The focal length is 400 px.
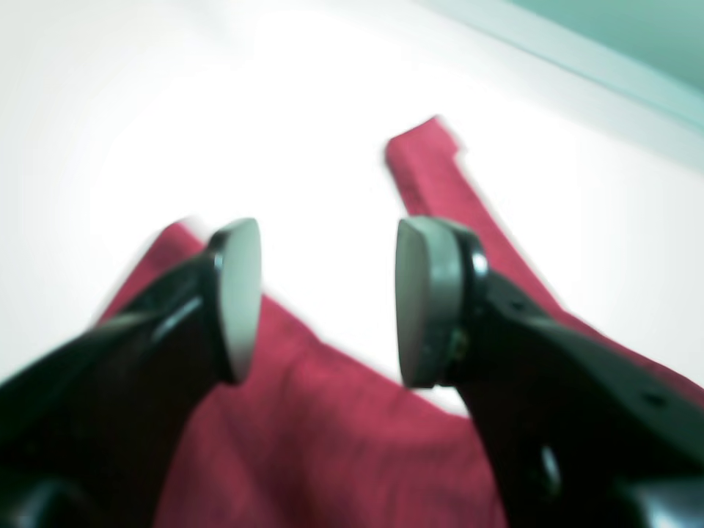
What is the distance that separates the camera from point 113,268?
0.697ft

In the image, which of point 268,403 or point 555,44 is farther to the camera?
point 555,44

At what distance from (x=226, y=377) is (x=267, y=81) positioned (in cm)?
26.5

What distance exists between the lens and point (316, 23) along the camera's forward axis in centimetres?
34.9

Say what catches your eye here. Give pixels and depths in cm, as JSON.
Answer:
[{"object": "shirt", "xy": [325, 448], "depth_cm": 19.8}]

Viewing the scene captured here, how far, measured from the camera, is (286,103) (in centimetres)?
29.5

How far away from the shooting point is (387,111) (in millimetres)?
317

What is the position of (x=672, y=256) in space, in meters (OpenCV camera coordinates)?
(0.249, -0.006, 0.319)

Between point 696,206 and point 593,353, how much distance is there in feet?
1.29

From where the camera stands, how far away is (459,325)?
8.8 cm

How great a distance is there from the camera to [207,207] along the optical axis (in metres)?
0.24

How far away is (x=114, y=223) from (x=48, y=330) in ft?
0.22

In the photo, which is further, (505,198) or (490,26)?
(490,26)

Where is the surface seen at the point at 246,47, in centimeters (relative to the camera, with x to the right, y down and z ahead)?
(-8.4, -17.1, 31.2)

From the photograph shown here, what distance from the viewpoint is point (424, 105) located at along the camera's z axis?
0.33 meters

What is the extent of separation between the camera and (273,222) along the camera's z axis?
24.8cm

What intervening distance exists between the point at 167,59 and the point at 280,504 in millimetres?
302
